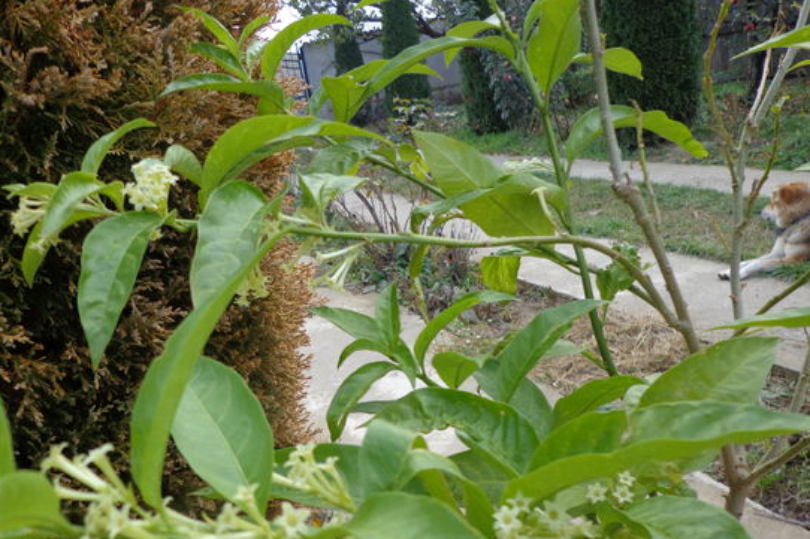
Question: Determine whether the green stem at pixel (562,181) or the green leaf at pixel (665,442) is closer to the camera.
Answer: The green leaf.

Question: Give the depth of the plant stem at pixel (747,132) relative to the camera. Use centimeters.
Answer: 69.6 centimetres.

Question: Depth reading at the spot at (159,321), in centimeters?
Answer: 94.2 centimetres.

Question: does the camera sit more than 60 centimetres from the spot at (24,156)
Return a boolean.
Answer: True

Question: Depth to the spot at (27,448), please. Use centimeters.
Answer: 87.1 centimetres.

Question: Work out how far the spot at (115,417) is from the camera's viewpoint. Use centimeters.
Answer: 94.5 centimetres.

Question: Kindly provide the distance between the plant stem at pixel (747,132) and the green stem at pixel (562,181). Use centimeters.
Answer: 15.0 centimetres.

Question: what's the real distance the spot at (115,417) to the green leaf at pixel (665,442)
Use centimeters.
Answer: 67.3 centimetres.

